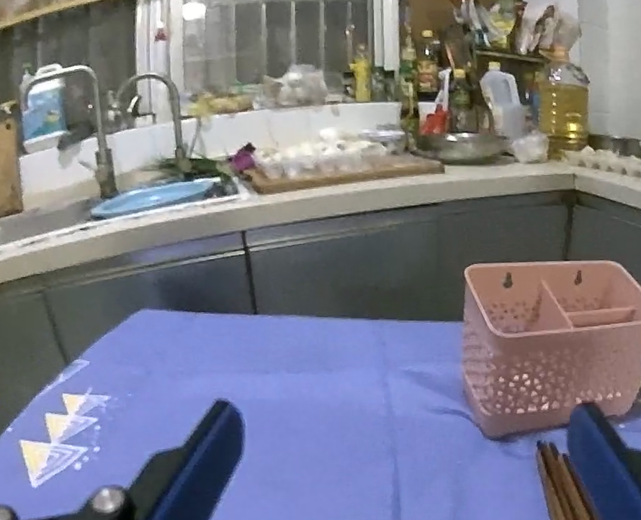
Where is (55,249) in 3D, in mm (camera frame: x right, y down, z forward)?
(-451, -26, 652)

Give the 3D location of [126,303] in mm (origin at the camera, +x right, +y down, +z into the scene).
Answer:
(-339, 67, 717)

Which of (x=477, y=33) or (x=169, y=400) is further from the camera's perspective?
(x=477, y=33)

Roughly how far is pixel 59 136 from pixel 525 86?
4.403ft

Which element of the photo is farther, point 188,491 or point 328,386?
point 328,386

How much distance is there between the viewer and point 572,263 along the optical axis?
1.188 ft

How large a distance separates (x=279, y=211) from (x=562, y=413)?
21.69 inches

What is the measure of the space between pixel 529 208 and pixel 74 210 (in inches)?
40.38

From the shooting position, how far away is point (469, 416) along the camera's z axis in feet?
1.15

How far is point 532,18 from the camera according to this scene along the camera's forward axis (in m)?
1.15

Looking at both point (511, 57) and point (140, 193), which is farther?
point (511, 57)

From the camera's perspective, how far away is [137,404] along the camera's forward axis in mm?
408

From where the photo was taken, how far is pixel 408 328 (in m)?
0.52

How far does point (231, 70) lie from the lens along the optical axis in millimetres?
1336

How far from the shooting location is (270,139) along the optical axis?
3.998ft

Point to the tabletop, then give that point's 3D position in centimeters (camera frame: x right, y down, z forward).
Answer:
(325, 416), at (0.2, 13.7, 37.5)

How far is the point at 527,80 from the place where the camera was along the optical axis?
117.1cm

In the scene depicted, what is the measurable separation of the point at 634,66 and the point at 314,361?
51.95 inches
